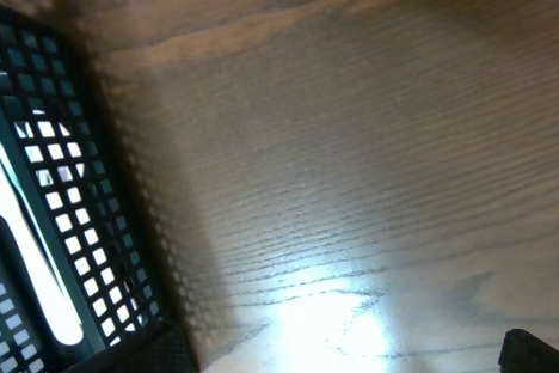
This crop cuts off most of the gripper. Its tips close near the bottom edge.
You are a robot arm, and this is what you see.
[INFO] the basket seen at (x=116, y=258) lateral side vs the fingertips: left
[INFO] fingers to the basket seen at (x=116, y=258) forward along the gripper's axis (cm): 12.7
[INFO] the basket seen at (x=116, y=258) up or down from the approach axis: down
